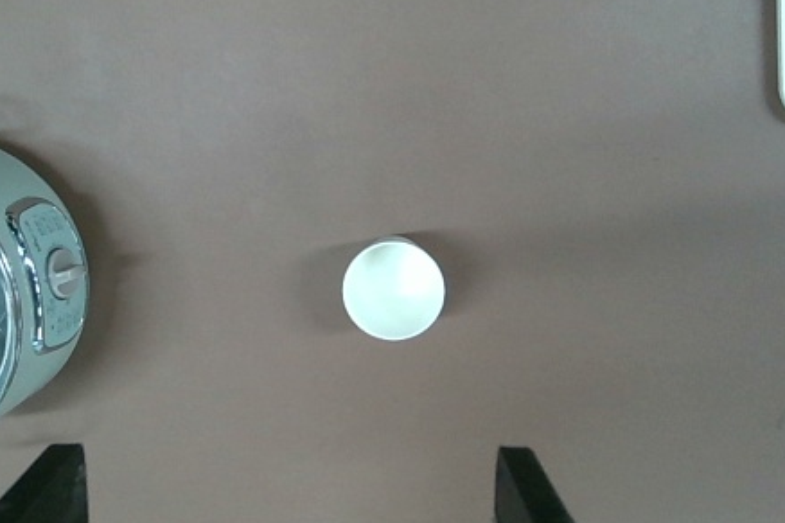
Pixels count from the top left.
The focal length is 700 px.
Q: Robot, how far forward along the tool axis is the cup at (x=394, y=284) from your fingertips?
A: 14.2 in
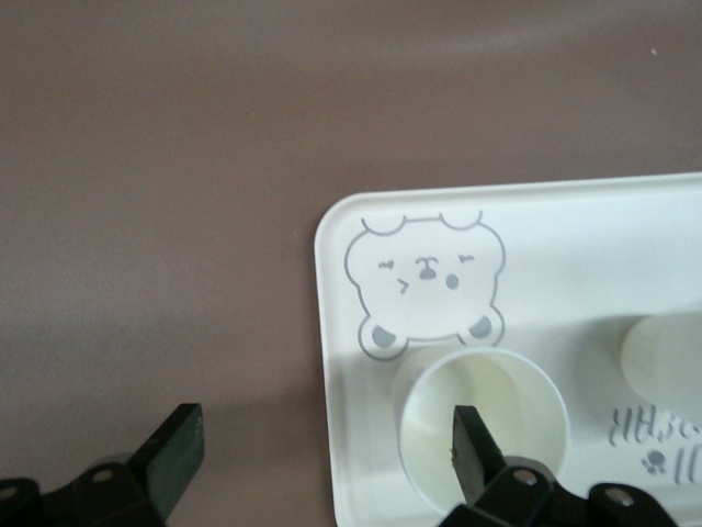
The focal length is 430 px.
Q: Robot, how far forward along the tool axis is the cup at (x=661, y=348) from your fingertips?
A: 3.1 in
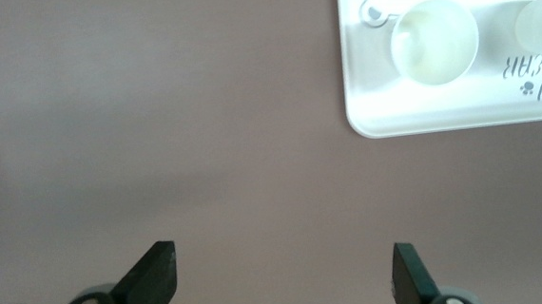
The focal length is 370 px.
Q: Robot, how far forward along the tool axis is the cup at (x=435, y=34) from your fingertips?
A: 9.4 in
